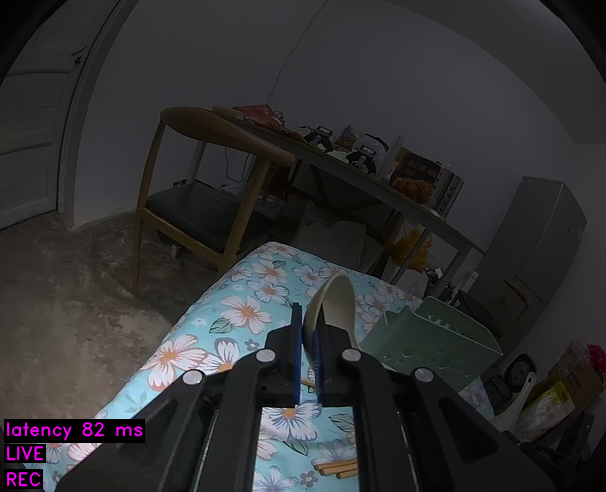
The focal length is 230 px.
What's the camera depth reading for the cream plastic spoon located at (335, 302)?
around 14.2 centimetres
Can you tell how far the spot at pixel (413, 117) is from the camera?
around 160.3 centimetres
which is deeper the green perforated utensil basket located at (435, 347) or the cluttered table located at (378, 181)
the cluttered table
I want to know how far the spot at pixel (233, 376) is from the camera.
around 6.4 centimetres
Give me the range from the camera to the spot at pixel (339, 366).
around 7.4 centimetres
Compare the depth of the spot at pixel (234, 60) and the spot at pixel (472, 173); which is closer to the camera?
the spot at pixel (234, 60)
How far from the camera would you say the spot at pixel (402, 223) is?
around 162.7 centimetres
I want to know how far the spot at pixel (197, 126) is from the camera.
around 39.8 centimetres
